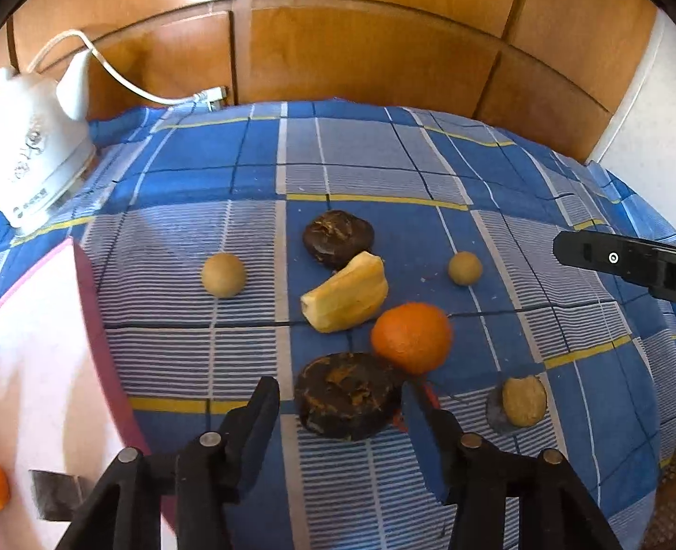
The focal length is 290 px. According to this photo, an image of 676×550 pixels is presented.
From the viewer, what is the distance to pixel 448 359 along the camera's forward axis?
16.1 centimetres

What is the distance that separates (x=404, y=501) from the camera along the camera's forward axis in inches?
4.27

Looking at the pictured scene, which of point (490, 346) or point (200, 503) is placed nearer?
point (200, 503)

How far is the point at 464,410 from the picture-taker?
0.142m

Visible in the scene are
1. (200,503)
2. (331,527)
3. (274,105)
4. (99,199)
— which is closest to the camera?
(200,503)

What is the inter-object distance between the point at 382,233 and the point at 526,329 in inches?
5.22

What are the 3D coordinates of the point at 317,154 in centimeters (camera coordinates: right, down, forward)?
(-2.0, -11.8, 26.6)

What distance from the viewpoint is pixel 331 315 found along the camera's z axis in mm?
148

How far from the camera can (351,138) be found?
11.54 inches

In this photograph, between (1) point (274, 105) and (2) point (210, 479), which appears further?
(1) point (274, 105)

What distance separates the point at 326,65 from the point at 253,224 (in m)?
0.296

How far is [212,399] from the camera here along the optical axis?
0.129 meters

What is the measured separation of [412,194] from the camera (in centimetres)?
24.8

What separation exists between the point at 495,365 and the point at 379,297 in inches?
3.66

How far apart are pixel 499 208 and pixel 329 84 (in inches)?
11.44

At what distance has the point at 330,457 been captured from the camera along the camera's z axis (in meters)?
0.120

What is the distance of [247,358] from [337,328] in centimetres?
5.2

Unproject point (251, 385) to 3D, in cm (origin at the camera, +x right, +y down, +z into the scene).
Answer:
(-4.5, 5.7, 13.8)

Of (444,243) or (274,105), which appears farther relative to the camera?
(274,105)

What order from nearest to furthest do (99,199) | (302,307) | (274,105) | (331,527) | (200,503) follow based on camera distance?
(200,503)
(331,527)
(302,307)
(99,199)
(274,105)

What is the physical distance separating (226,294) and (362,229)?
0.094 metres

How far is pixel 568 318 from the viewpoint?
0.192 meters

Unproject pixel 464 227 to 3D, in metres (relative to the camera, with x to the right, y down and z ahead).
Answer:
(0.109, -0.044, 0.235)
